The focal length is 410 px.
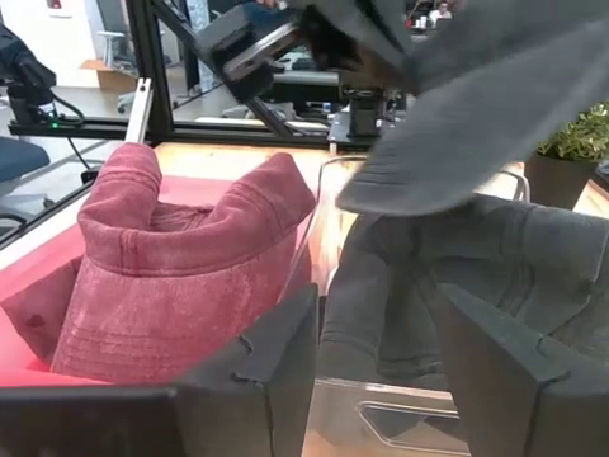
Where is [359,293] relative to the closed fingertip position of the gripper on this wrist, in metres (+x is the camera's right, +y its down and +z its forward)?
(0.010, 0.017, 0.117)

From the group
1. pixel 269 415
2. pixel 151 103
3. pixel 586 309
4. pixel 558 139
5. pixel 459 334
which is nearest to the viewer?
pixel 269 415

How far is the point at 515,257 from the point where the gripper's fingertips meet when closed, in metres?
0.13

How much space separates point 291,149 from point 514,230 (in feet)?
1.85

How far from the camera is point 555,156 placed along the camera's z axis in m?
0.46

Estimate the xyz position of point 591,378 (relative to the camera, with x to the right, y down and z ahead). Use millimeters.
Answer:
(43, 22, 57)

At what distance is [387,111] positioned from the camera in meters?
0.71

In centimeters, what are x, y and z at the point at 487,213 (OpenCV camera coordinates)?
(9.8, -0.8, 21.3)

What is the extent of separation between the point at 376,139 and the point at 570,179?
326 mm

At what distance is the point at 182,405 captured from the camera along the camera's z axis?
0.04m

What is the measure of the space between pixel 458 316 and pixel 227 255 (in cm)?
16.9

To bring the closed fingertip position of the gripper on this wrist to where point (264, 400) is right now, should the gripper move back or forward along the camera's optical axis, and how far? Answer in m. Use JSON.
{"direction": "back", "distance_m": 0.052}

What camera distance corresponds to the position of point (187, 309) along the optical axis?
22.8cm

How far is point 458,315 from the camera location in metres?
0.09

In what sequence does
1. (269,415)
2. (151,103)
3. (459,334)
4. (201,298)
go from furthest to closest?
(151,103) → (201,298) → (459,334) → (269,415)

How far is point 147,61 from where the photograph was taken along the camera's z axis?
72.5 cm

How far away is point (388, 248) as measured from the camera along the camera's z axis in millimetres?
234

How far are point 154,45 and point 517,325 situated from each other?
0.78m

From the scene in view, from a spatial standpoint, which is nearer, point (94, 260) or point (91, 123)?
point (94, 260)

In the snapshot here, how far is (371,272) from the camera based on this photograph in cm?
23.0

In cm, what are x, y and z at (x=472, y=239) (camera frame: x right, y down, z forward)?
(9.1, 0.6, 21.6)

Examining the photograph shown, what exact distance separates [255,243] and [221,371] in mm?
183

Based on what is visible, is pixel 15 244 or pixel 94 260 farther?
pixel 15 244

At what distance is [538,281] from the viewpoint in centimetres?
20.0

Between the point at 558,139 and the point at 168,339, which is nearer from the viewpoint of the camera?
the point at 168,339

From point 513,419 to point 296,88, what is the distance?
1.08 meters

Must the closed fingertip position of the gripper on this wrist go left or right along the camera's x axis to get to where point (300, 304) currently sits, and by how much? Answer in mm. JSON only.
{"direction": "left", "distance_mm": 21}
